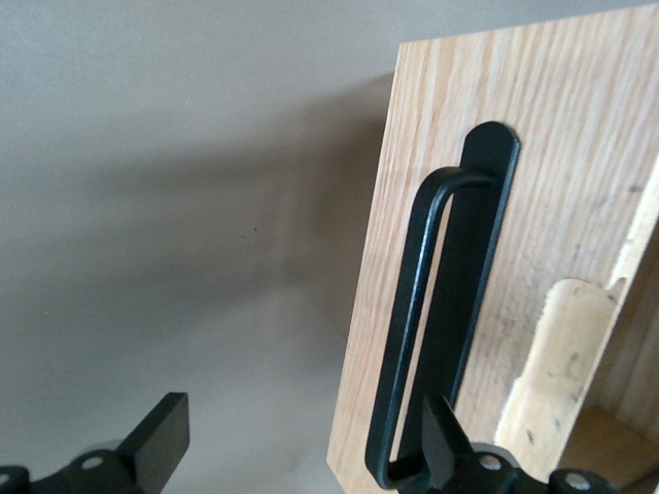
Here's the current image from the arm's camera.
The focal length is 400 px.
Input: How far from the camera would you say the spot at pixel (488, 236) is (centimetres)?
Output: 18.4 cm
Input: Which of the two, the spot at pixel (473, 71) or the spot at pixel (622, 234), is further from the camera?
Output: the spot at pixel (473, 71)
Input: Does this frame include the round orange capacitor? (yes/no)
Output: no
